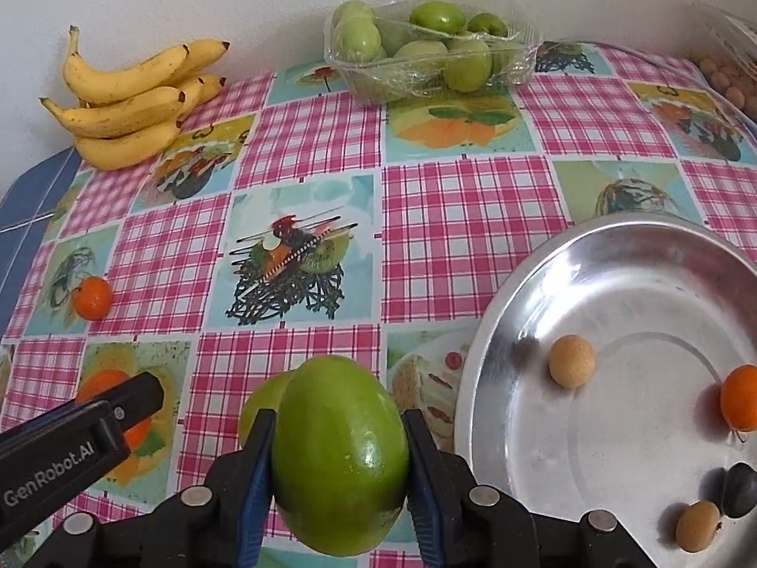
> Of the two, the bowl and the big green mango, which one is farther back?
the bowl
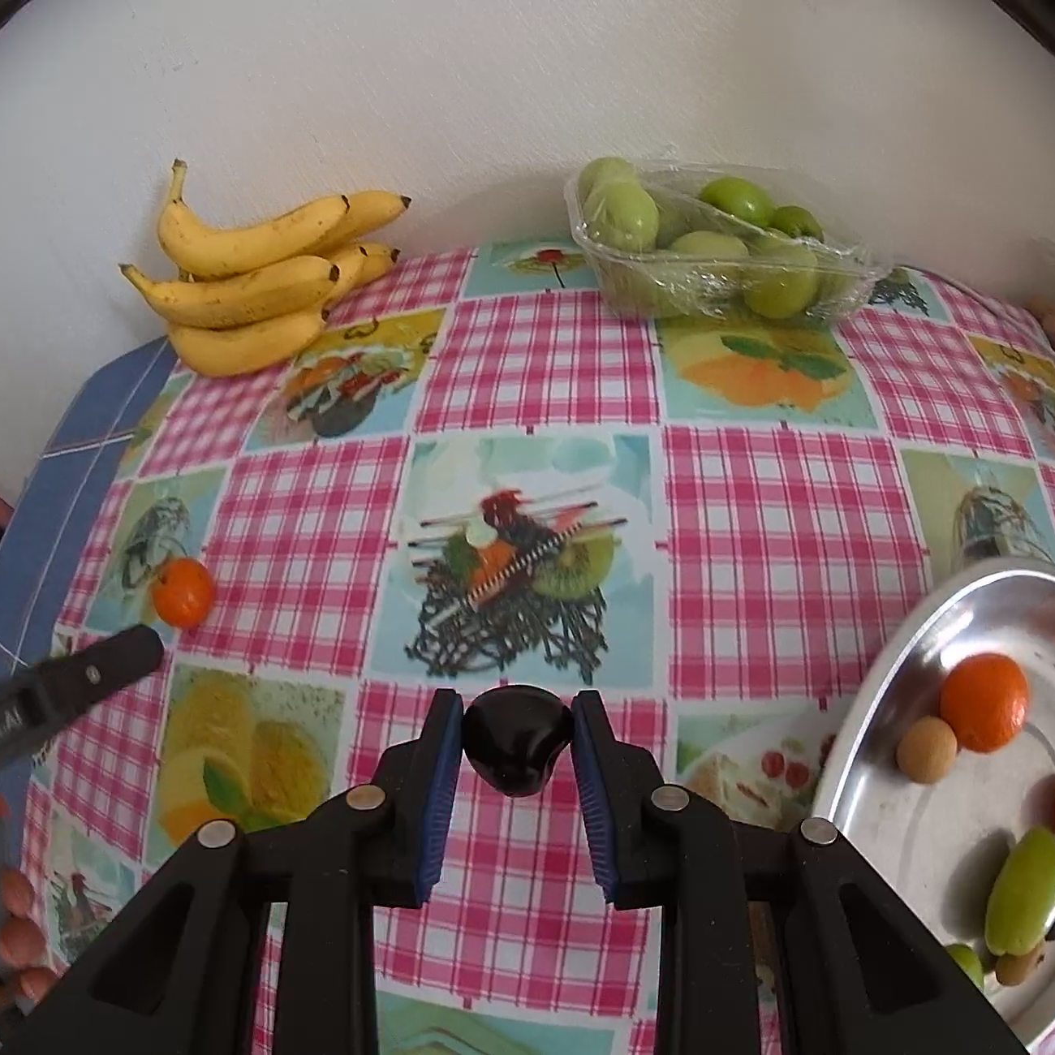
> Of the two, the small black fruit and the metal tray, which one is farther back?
the metal tray
